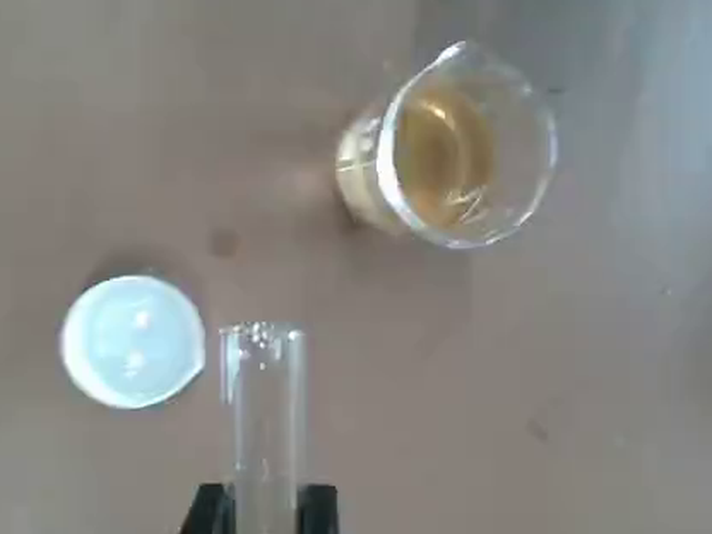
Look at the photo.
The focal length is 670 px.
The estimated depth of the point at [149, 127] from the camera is 335 mm.
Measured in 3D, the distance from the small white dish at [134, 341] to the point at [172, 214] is 69 mm.
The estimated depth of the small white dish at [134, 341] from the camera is 324 mm.
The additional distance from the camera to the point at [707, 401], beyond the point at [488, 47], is 69 mm.
